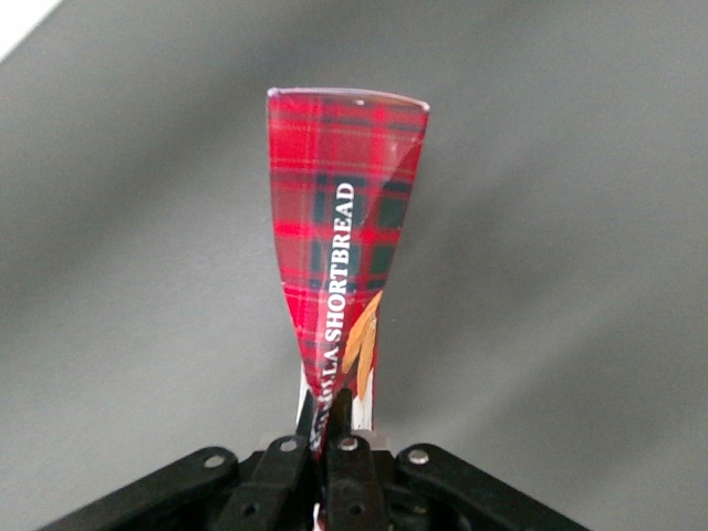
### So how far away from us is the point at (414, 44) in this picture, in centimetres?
~27.7 cm

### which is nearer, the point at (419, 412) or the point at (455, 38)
the point at (455, 38)

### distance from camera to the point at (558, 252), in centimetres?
~30.2 cm

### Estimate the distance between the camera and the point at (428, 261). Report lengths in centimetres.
~30.3 cm

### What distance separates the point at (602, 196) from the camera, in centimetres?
~29.5 cm

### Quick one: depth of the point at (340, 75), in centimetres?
~28.0 cm

